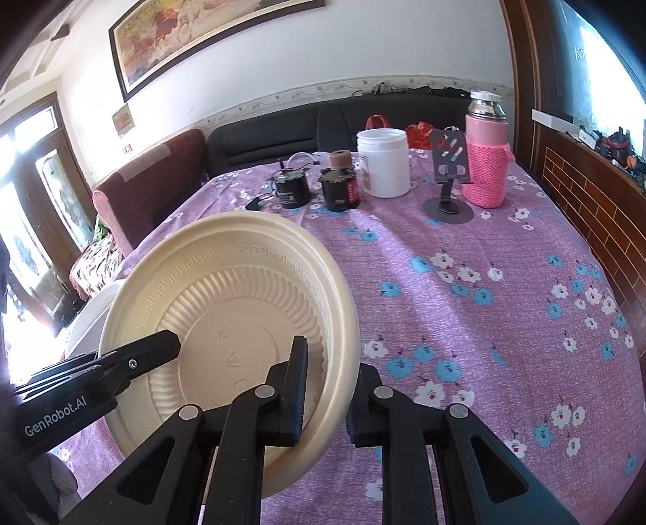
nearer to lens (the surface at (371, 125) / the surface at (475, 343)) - The surface at (475, 343)
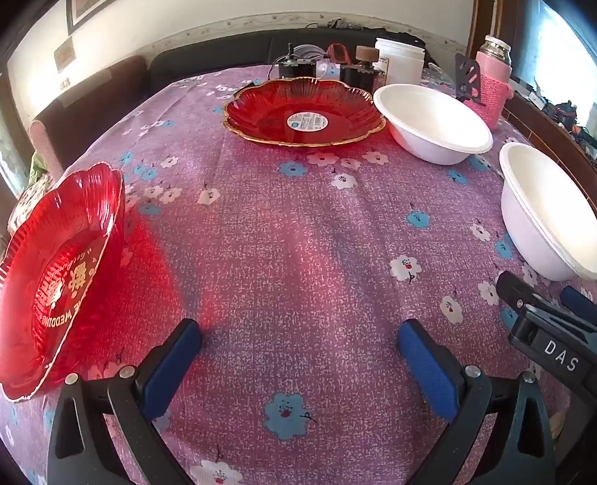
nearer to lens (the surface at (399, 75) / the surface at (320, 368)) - The surface at (320, 368)
